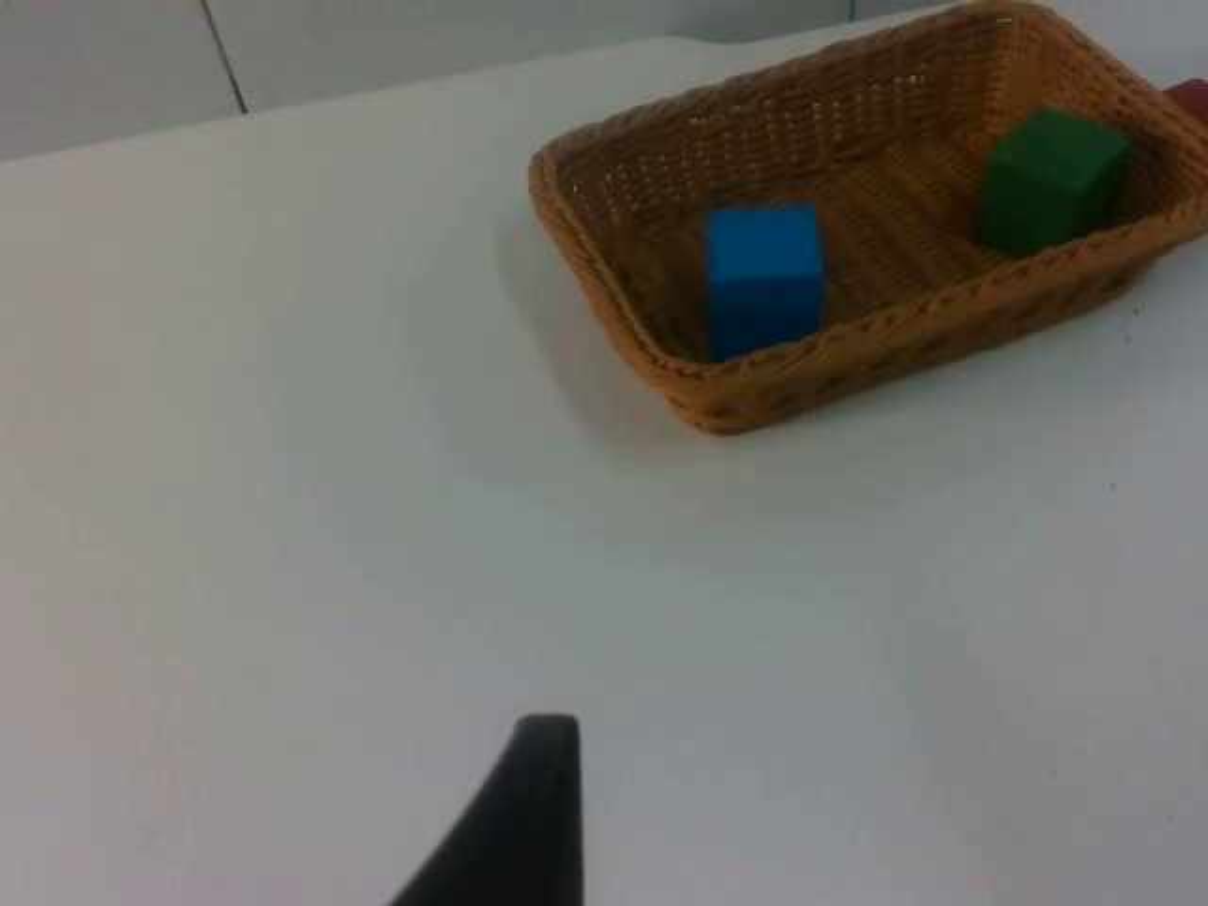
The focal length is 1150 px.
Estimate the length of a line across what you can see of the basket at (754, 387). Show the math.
Real size ≈ 29.3 cm
Opposite edges: (591, 305), (1171, 103)
Size in the image = √((1171 - 591)² + (305 - 103)²) = 614 px
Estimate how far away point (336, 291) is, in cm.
61.0
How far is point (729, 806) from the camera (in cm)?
41.2
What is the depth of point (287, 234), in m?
0.644
